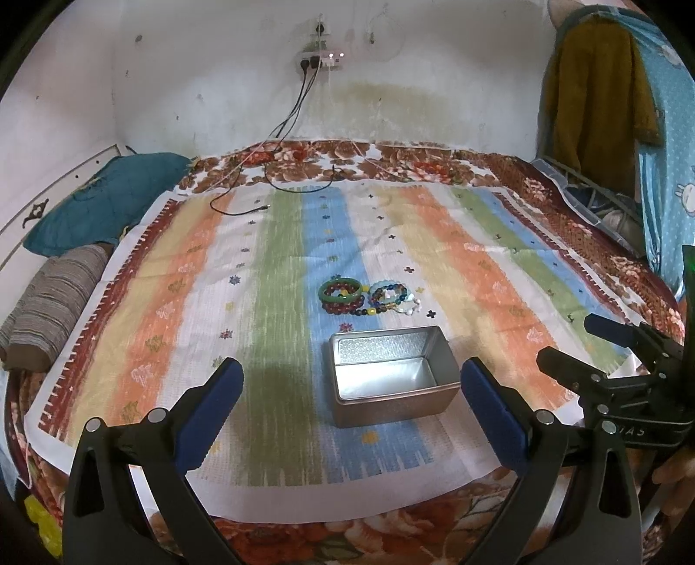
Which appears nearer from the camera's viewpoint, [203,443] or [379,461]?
[203,443]

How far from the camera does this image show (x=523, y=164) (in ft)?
3.37

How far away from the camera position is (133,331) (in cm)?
34.6

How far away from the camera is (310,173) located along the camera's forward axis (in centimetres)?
88.2

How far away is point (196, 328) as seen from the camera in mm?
371

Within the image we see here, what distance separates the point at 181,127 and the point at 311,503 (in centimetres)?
129.7

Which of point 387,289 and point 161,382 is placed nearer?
point 161,382

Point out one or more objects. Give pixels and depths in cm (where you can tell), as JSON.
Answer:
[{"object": "striped cloth", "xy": [278, 283], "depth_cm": 46.5}, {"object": "wall socket", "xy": [324, 56]}, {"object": "striped bolster", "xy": [47, 300]}, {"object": "green bangle", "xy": [341, 291]}, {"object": "teal pillow", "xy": [104, 204]}]

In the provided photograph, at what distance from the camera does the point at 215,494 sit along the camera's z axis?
0.19 m

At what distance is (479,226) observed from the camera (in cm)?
69.6

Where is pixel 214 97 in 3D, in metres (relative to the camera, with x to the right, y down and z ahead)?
(-0.563, -0.774, 0.780)

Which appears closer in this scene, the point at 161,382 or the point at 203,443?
the point at 203,443

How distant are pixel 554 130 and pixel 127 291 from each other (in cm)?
174.0

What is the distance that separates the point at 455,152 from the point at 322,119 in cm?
61.7

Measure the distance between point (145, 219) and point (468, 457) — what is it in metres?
0.95

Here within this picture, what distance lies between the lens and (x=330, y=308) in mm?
429

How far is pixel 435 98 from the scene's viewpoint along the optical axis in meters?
0.92

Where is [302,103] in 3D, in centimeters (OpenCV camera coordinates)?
(-20.1, -73.9, 87.9)
